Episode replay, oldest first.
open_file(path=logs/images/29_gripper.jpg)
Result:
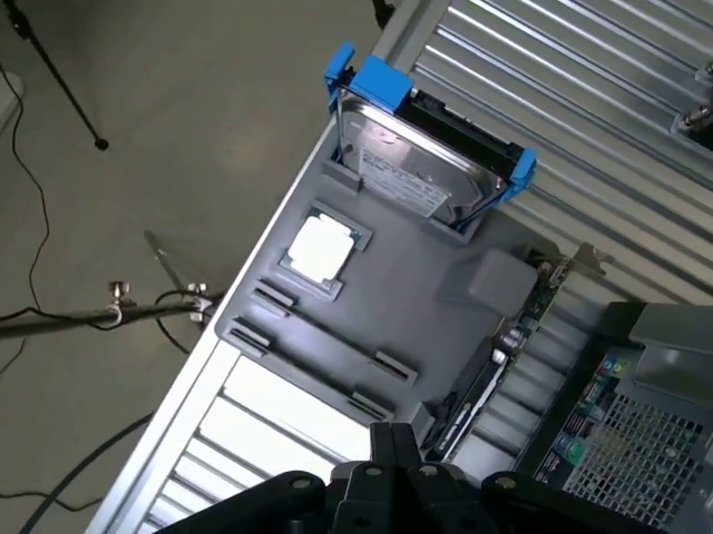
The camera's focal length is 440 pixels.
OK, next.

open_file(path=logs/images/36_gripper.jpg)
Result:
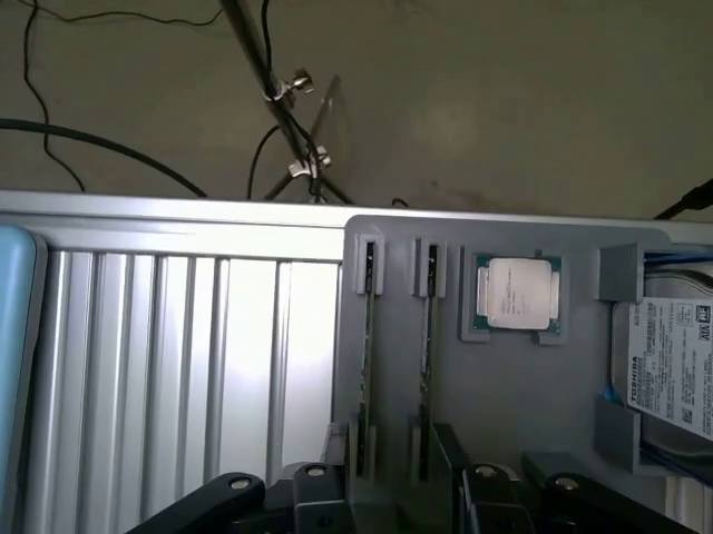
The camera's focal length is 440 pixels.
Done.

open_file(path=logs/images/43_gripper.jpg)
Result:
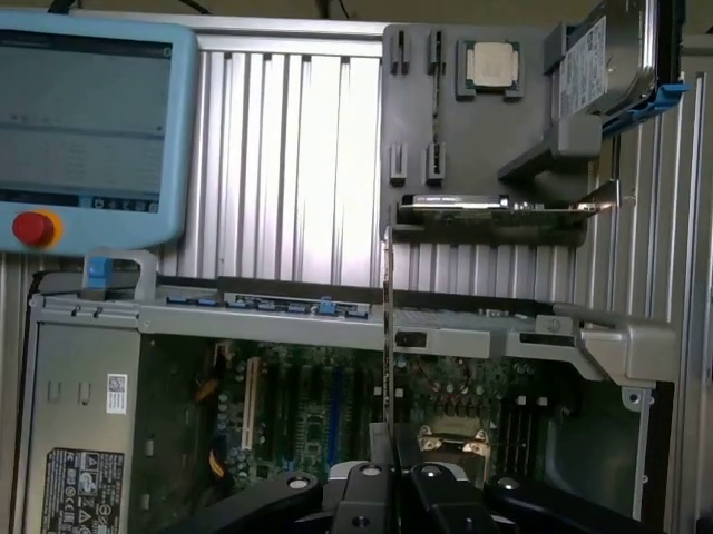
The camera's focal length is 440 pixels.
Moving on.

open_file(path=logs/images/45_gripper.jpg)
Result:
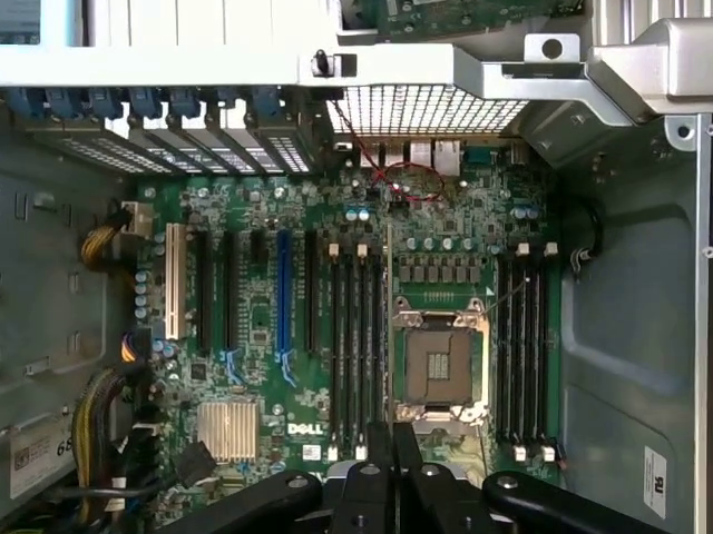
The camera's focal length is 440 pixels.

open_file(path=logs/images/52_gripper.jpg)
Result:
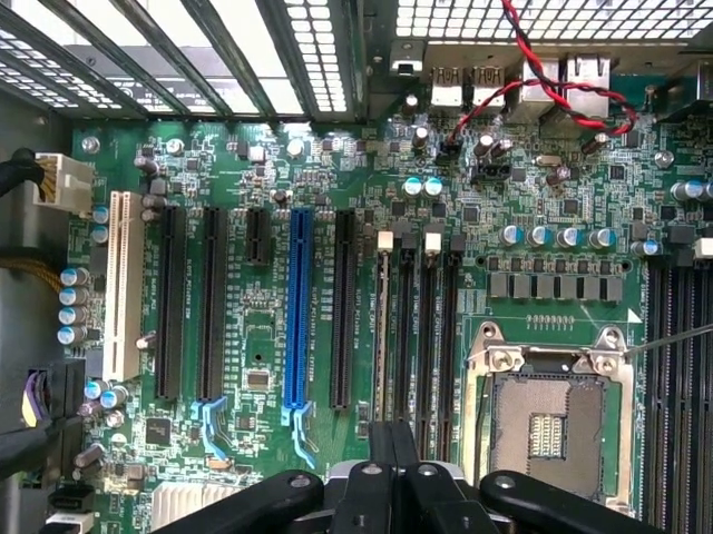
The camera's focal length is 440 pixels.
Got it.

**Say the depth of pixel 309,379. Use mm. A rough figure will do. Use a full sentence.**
Relative to the camera, pixel 309,379 sits at a depth of 206 millimetres.

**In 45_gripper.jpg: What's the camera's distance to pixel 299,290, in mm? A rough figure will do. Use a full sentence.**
The z-distance from the camera to pixel 299,290 is 334 millimetres.

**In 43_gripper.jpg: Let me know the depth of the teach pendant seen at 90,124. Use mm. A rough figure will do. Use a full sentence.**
The distance between the camera and the teach pendant seen at 90,124 comes out to 413 millimetres.

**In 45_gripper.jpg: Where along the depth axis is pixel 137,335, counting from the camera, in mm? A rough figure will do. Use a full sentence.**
In camera coordinates, pixel 137,335 has a depth of 317 millimetres.

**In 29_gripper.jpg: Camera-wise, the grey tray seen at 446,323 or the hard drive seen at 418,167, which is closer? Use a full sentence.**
Of the grey tray seen at 446,323 and the hard drive seen at 418,167, the one in front from the camera's view is the hard drive.

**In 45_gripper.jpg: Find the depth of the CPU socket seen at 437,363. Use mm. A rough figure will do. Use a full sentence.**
The depth of the CPU socket seen at 437,363 is 330 millimetres.

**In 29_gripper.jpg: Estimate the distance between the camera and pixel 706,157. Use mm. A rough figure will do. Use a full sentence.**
The camera is separated from pixel 706,157 by 373 millimetres.

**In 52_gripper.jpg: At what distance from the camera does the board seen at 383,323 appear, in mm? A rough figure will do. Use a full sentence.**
The board seen at 383,323 lies at roughly 204 millimetres from the camera.

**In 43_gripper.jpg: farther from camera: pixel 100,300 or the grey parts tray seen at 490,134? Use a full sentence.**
Seen from the camera, of pixel 100,300 and the grey parts tray seen at 490,134 the further one is the grey parts tray seen at 490,134.

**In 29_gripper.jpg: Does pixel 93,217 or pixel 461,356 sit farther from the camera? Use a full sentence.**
When pixel 93,217 and pixel 461,356 are compared by camera distance, the farther is pixel 93,217.

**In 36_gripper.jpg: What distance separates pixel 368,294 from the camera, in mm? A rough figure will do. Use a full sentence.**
Pixel 368,294 appears at a camera distance of 259 millimetres.

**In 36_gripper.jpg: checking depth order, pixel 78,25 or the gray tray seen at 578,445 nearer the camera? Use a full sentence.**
Between pixel 78,25 and the gray tray seen at 578,445, the one more in the foreground is the gray tray seen at 578,445.

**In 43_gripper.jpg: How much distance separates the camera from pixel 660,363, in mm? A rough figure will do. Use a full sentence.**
The z-distance from the camera to pixel 660,363 is 273 millimetres.

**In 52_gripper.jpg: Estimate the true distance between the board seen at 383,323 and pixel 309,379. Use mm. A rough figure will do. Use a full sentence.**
The Euclidean distance from the board seen at 383,323 to pixel 309,379 measures 44 millimetres.

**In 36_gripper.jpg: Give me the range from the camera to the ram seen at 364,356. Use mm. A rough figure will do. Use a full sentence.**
From the lens, the ram seen at 364,356 is about 264 millimetres away.

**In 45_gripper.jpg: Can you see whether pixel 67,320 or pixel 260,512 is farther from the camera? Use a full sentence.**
For pixel 67,320 versus pixel 260,512, the deeper object is pixel 67,320.

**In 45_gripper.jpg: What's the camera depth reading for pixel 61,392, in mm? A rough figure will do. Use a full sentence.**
The z-distance from the camera to pixel 61,392 is 267 millimetres.

